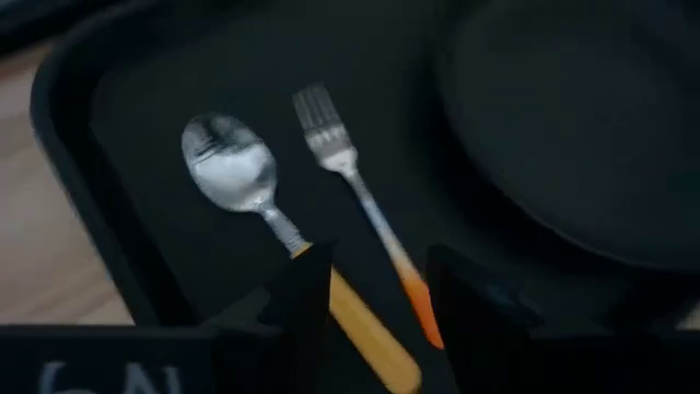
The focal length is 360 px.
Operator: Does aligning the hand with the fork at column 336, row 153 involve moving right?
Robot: no
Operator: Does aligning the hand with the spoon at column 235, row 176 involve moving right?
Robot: no
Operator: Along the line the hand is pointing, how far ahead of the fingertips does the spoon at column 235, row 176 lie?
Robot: 0.084 meters
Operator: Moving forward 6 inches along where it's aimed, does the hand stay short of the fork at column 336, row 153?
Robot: no
